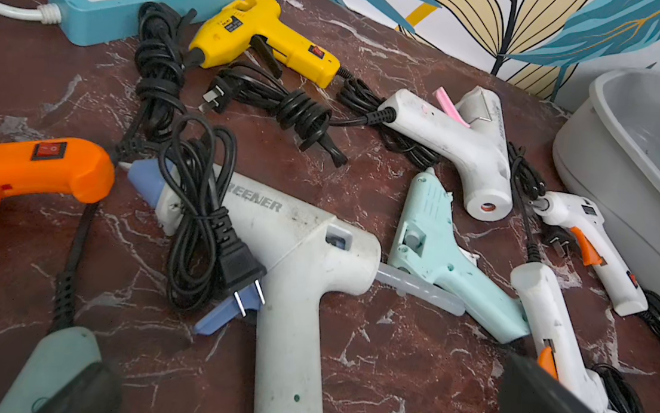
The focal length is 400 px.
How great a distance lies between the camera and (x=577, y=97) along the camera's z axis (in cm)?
61.7

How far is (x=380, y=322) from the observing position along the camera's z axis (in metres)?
0.292

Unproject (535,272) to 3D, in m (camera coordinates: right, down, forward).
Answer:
(0.144, 0.041, 0.300)

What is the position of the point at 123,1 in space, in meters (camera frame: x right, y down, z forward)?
(-0.156, -0.145, 0.280)

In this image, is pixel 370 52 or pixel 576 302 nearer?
pixel 576 302

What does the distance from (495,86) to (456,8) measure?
110 millimetres

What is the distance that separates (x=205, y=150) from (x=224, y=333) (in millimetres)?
101

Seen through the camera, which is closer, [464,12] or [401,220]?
[401,220]

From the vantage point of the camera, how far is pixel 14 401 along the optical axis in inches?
6.62

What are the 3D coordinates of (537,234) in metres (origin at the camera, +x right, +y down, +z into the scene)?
(0.204, 0.023, 0.417)

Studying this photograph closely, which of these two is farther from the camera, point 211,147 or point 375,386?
point 375,386

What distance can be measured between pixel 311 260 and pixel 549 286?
0.567 feet

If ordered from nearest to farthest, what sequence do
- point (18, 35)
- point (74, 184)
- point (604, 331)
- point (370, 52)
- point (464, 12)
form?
1. point (74, 184)
2. point (18, 35)
3. point (604, 331)
4. point (370, 52)
5. point (464, 12)

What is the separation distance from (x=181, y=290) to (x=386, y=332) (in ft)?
0.469

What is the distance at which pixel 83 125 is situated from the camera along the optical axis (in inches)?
10.12

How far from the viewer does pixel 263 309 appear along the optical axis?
0.234m

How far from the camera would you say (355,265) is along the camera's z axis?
0.849 feet

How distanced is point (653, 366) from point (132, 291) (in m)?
0.442

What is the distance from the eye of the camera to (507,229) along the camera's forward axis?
0.402 metres

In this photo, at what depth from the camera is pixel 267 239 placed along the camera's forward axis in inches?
9.47

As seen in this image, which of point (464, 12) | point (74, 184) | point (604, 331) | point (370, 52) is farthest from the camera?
point (464, 12)

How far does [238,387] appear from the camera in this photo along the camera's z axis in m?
0.233

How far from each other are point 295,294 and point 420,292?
96 millimetres
